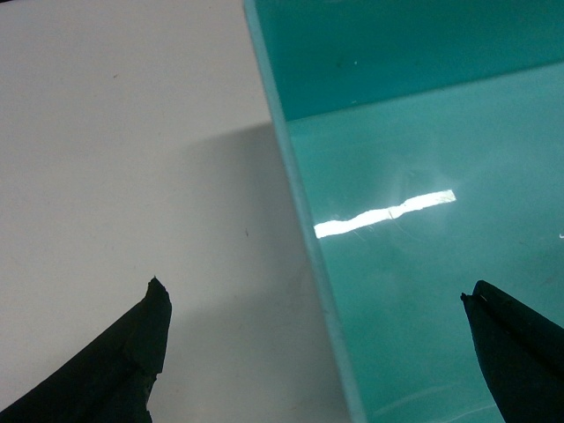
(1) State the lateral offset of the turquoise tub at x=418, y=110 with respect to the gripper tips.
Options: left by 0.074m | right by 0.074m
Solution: right by 0.074m
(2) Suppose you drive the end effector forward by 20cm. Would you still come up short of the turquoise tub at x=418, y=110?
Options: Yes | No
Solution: No
